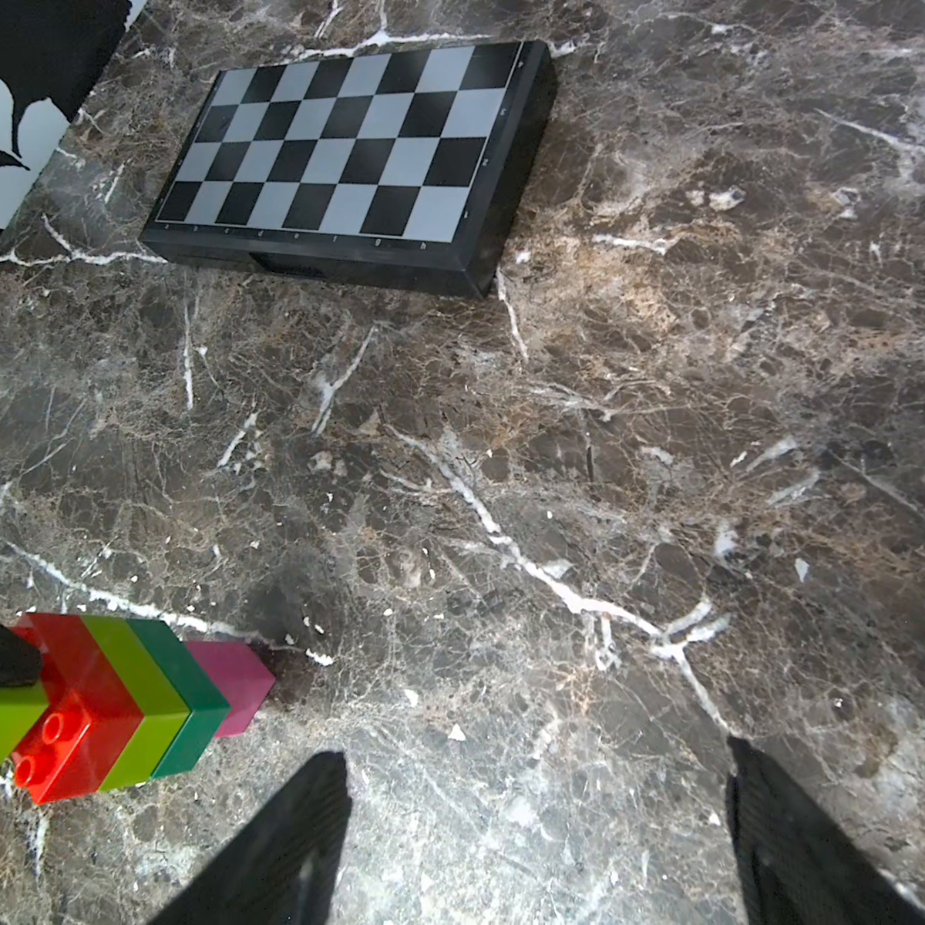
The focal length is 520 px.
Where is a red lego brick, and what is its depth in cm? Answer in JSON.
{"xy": [69, 749], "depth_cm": 18.1}
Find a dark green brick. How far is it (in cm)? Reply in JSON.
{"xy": [197, 691], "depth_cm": 22.8}
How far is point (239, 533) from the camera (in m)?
0.31
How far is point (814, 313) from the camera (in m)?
0.24
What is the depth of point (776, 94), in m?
0.27
